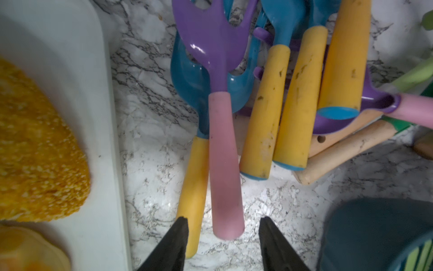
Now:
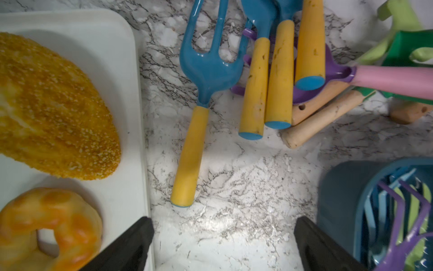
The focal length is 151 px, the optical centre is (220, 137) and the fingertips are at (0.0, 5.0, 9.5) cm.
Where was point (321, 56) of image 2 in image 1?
[360, 80]
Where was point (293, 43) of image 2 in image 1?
[323, 58]
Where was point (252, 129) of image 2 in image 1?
[257, 171]
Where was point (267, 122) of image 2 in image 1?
[276, 161]
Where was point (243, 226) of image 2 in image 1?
[239, 262]
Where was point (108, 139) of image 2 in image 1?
[69, 172]
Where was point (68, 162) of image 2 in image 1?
[9, 211]
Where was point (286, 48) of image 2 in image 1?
[314, 67]
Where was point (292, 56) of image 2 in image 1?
[320, 77]
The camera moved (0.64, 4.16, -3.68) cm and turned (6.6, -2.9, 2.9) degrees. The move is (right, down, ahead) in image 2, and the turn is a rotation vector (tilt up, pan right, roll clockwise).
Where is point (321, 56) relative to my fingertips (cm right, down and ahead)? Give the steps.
Match in image 1: (360, 80)
Lens distortion: small
Without the rotation = (360, 80) rotated by (-6.6, 2.9, -2.9) degrees = (366, 90)
Shift in x = 366 - 321 = 45 px
Pixels from centre = 366 - 220 = 146 px
Depth = (focal length * move right - pixels from centre * move ahead) / shift = (151 * 0.64 - 146 * (-3.68)) / 45 = (96.64 - (-537.28)) / 45 = 633.92 / 45 = 14.1 cm
Right of the camera ~ 9.4 cm
Down from the camera ~ -7.2 cm
Offset = (right, down, depth) - fingertips = (9.4, -7.2, 14.1) - (0.0, 5.0, 9.5) = (9.4, -12.2, 4.6) cm
Is that point where the fingertips would close? no
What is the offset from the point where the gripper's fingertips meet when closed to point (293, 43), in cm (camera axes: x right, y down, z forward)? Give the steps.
Match in image 1: (323, 58)
Lens distortion: small
Without the rotation = (323, 58) rotated by (-6.6, 2.9, -2.9) degrees = (325, 72)
Shift in x = 325 - 293 = 32 px
Pixels from centre = 325 - 220 = 105 px
Depth = (focal length * move right - pixels from centre * move ahead) / shift = (151 * 0.64 - 105 * (-3.68)) / 32 = (96.64 - (-386.4)) / 32 = 483.04 / 32 = 15.1 cm
Right of the camera ~ 7.3 cm
Down from the camera ~ -8.8 cm
Offset = (right, down, depth) - fingertips = (7.3, -8.8, 15.1) - (0.0, 5.0, 9.5) = (7.3, -13.8, 5.6) cm
Is that point where the fingertips would close? no
